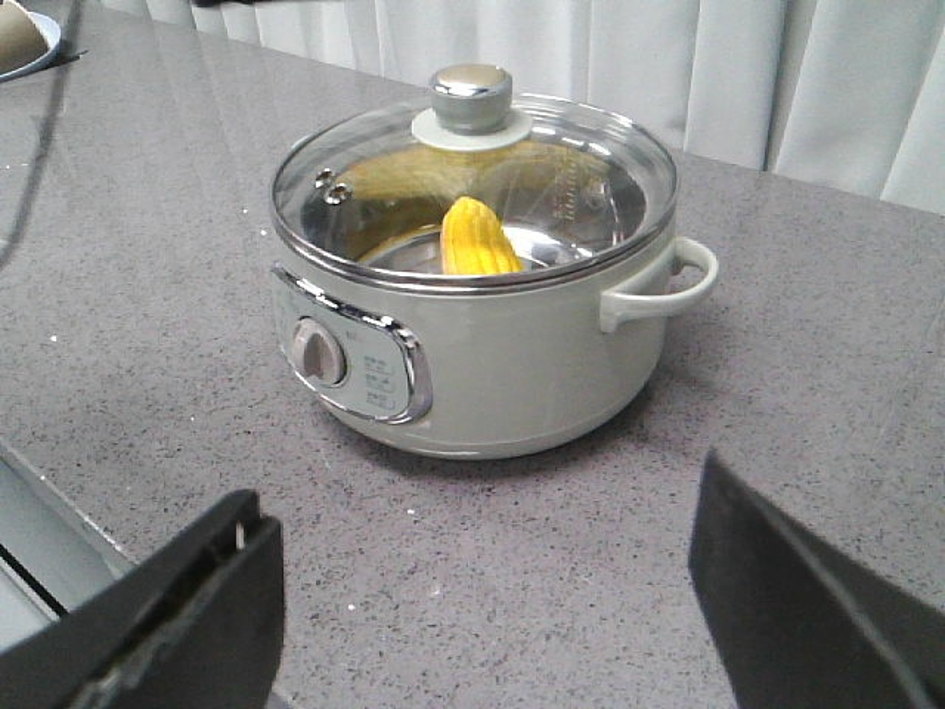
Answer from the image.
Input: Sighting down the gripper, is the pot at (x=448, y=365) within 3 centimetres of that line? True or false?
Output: false
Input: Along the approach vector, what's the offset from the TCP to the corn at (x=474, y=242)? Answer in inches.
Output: 13.7 inches
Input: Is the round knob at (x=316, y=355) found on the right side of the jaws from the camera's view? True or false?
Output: false
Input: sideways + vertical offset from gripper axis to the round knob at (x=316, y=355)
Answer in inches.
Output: left 3.4 inches, down 2.9 inches
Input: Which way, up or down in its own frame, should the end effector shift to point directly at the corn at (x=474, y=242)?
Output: down
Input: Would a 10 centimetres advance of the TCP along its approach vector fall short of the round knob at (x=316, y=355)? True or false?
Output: true
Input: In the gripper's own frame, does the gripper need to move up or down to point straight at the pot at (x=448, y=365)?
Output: down
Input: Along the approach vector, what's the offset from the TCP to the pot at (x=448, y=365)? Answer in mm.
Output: 238 millimetres
